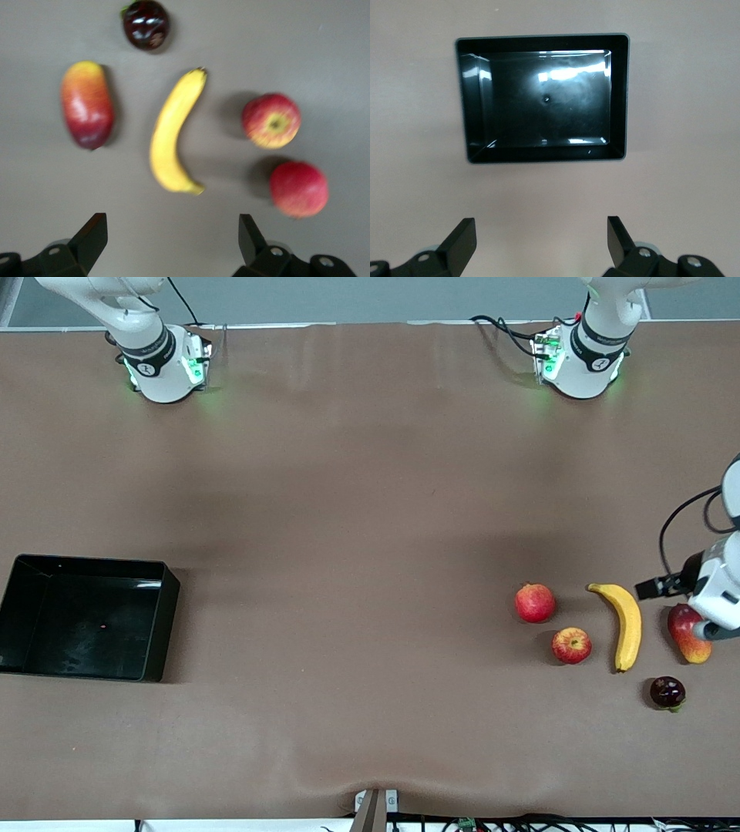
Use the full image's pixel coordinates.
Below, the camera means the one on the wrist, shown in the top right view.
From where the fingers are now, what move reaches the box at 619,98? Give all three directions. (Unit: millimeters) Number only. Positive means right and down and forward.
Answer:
+149, -110, +328
